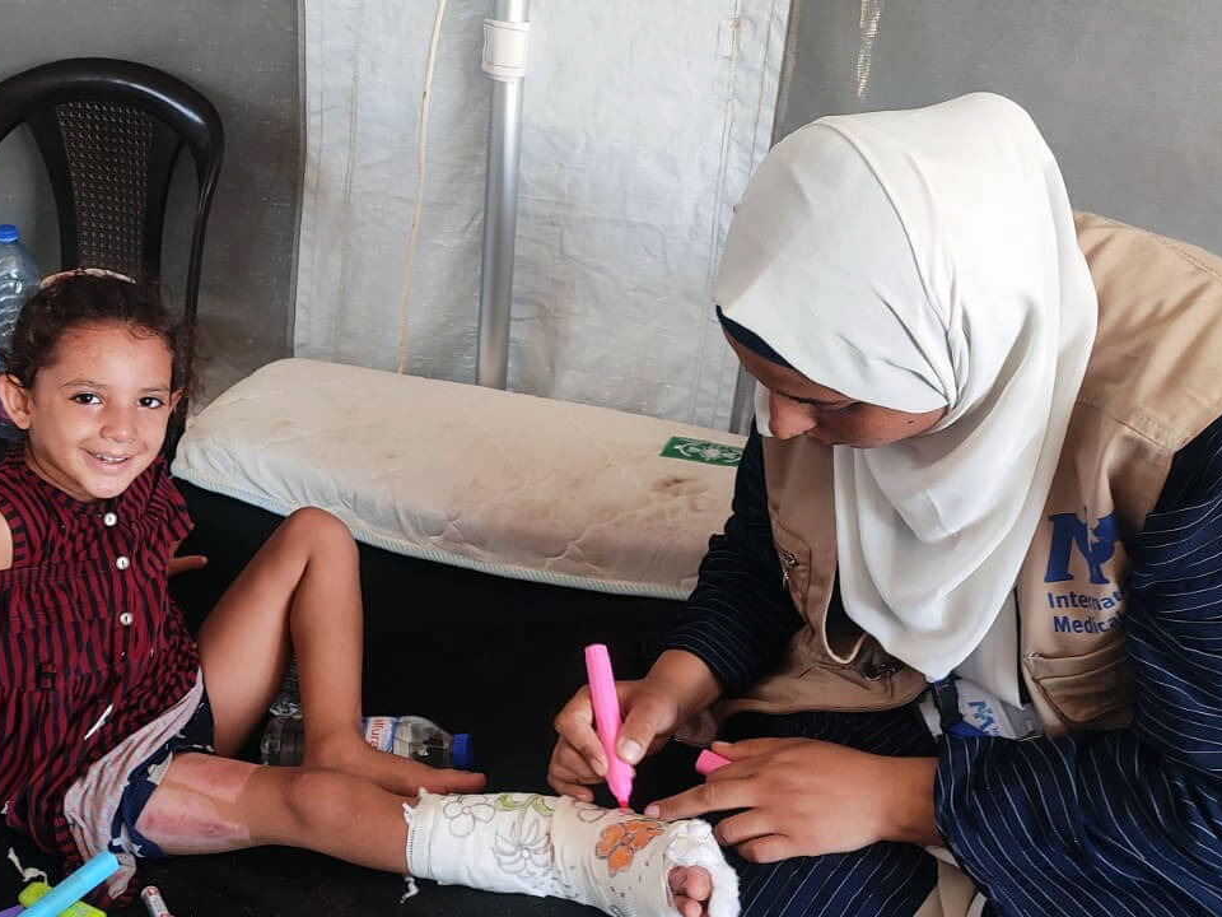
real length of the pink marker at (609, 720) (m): 0.13
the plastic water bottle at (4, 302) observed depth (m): 2.34
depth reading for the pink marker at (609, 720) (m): 1.41
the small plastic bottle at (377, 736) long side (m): 0.20
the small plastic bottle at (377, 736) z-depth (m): 1.64
